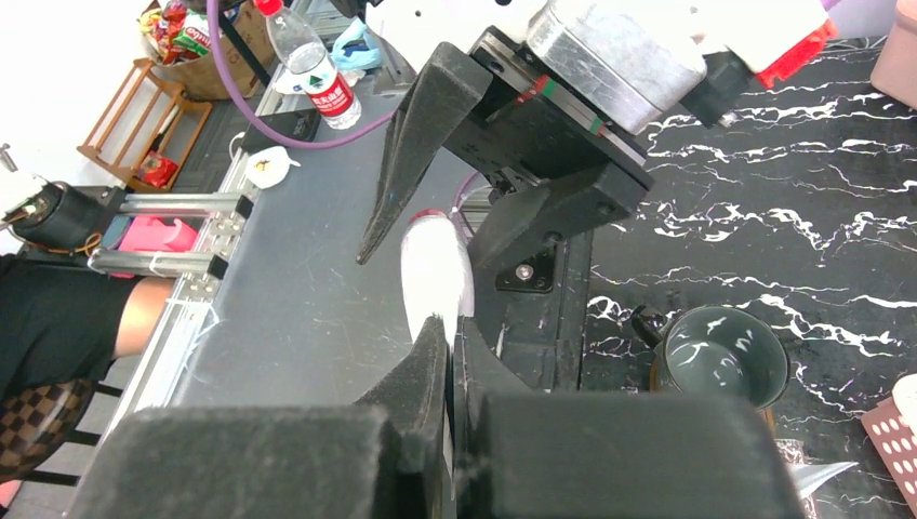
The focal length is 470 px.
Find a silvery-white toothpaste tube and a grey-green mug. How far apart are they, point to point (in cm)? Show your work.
Silvery-white toothpaste tube: pixel (437, 281), depth ~ 17.0 cm
Grey-green mug: pixel (717, 346), depth ~ 44.1 cm
Difference across the image ~ 26.2 cm
Depth difference = 44.1 - 17.0 = 27.1 cm
Distance = sqrt(difference across the image**2 + depth difference**2) = sqrt(26.2**2 + 27.1**2) = 37.7 cm
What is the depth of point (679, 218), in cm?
54.9
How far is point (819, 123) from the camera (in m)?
0.55
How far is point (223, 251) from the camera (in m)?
0.73
